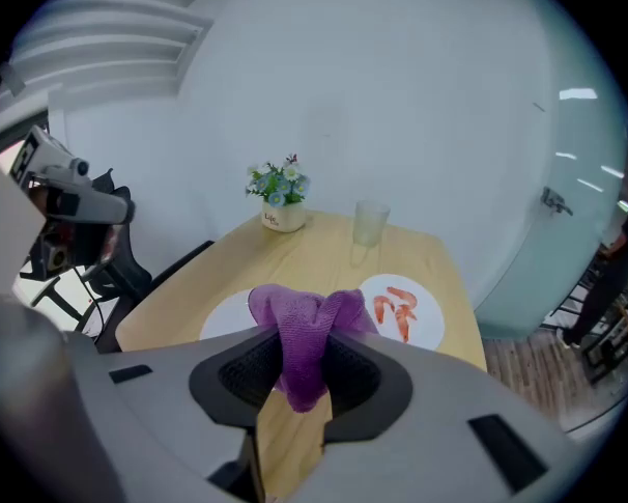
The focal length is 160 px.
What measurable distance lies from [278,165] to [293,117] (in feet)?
0.898

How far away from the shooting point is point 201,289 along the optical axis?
249mm

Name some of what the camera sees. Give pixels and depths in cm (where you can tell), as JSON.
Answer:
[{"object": "purple cloth", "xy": [289, 307], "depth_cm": 9.9}, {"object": "clear glass", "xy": [369, 223]}]

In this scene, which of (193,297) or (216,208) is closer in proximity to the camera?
(193,297)

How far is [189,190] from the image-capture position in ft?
3.961

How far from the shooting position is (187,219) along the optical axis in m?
1.263

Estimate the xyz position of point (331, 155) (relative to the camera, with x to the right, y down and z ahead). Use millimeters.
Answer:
(88, -475, 702)

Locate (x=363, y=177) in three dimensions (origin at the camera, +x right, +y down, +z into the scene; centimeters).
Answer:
(24.2, -35.8, 70.9)

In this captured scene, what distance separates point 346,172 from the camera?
722mm

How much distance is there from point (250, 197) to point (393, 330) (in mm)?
1106

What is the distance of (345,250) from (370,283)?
0.113 metres

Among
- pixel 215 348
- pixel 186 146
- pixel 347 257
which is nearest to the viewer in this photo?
pixel 215 348

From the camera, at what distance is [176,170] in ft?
3.337

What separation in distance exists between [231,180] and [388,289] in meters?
1.188

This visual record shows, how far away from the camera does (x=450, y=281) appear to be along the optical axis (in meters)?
0.282

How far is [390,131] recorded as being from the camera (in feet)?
1.814

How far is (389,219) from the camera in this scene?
76.3 cm

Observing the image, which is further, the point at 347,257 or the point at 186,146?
the point at 186,146
